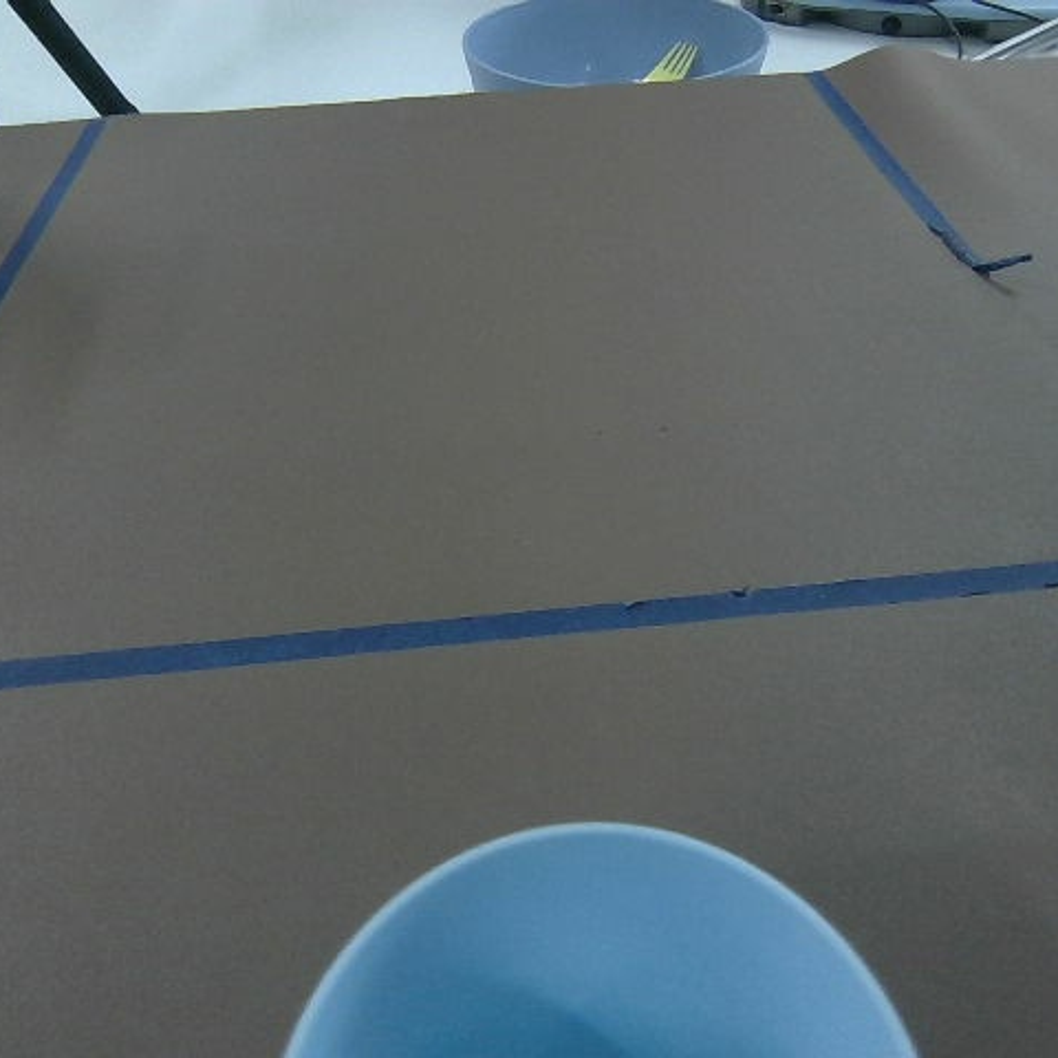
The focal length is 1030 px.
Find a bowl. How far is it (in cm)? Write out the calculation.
Pixel: (536, 42)
Opposite edges: (463, 45), (765, 45)
Span in pixels = 765 − 463 = 302 px
True span ≈ 19.6 cm
Depth = focal length × true span / span in pixels = 1030 × 19.6 / 302 = 66.8 cm
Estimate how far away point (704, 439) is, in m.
0.340
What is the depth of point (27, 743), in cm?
25.9
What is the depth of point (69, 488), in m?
0.331
